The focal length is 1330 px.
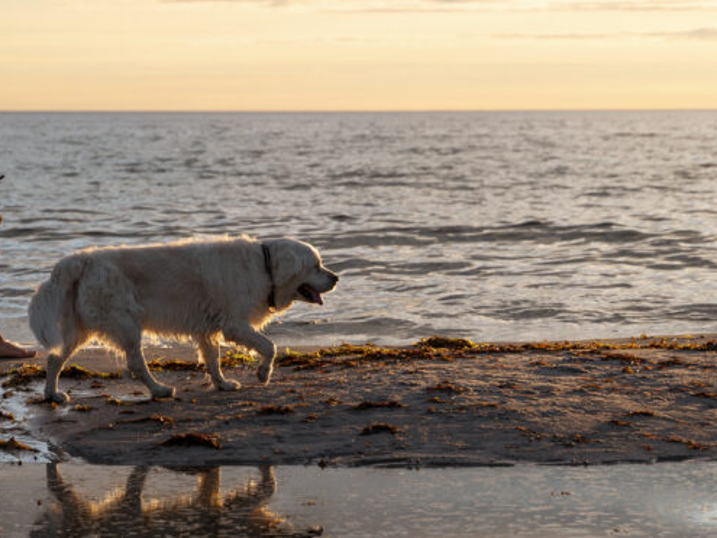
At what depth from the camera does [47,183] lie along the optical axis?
146 feet

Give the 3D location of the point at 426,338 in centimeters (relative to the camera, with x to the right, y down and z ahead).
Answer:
(51, 52, 1020)

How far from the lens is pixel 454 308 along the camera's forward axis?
13.4m

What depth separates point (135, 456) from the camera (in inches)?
235

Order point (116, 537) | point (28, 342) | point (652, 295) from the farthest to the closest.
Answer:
point (652, 295), point (28, 342), point (116, 537)

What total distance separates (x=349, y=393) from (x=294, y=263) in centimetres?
110

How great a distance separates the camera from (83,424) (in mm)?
6576

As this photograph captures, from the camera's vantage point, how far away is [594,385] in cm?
731

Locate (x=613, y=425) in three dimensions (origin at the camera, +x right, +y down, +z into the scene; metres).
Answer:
(1.20, 0.73, 6.48)

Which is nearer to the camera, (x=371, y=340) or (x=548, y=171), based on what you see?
(x=371, y=340)

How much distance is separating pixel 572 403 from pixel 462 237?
15979mm

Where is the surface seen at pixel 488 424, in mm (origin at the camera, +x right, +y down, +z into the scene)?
(613, 733, 6460)

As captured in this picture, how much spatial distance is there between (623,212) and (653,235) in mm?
6469

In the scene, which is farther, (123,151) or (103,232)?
(123,151)

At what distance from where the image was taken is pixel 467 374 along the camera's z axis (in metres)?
7.53

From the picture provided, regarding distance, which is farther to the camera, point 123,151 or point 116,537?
point 123,151

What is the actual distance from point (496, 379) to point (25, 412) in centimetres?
254

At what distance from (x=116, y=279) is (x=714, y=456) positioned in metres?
3.23

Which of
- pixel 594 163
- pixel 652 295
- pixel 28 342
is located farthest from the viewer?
pixel 594 163

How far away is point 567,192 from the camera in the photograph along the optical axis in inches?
1465

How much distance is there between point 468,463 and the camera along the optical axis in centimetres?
590

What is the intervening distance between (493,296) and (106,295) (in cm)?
761

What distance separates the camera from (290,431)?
6331 mm
